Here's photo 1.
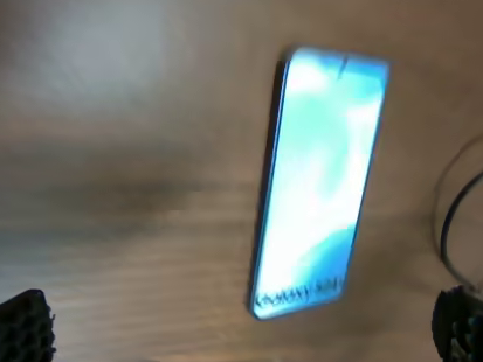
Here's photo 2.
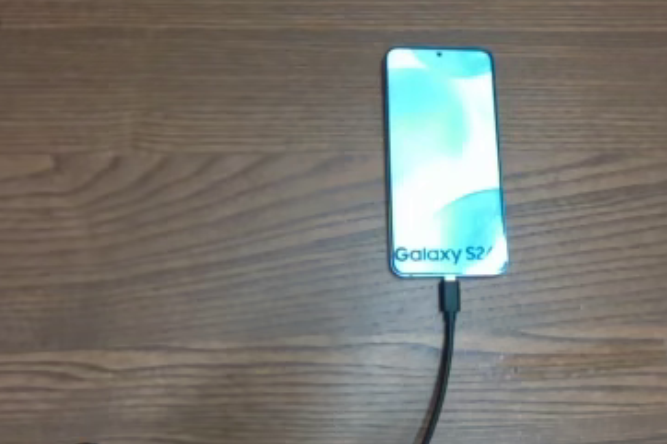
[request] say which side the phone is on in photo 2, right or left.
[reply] right
